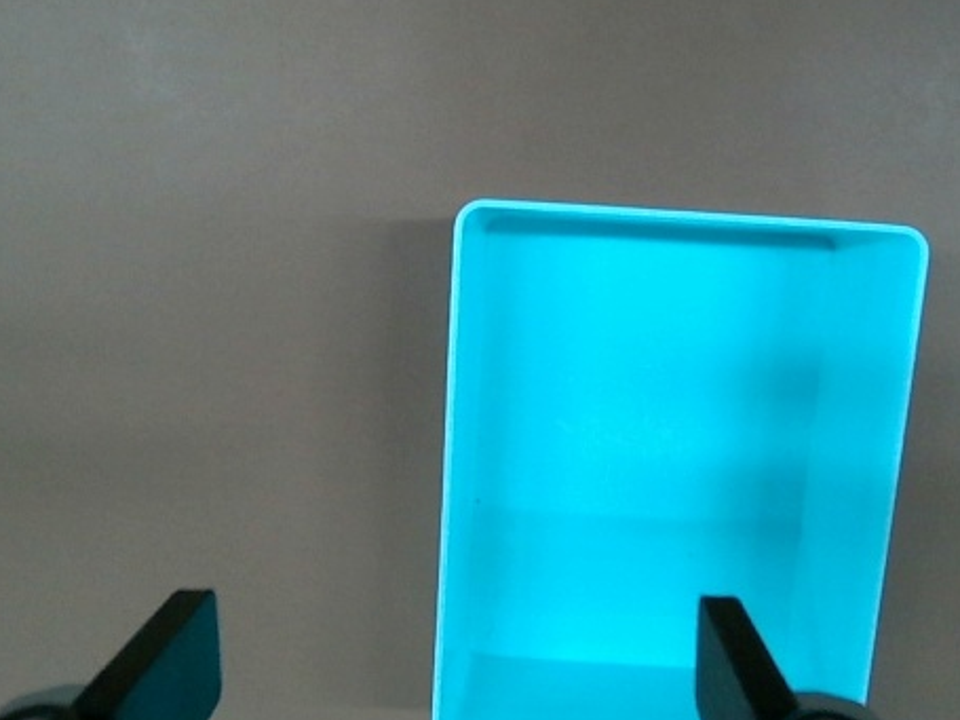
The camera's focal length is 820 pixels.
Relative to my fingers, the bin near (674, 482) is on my right.
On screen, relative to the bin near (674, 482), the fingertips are lower.
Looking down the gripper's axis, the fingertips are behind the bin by 36.0 centimetres.
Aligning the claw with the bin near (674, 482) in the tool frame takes 11.5 centimetres right and 9.1 centimetres down.
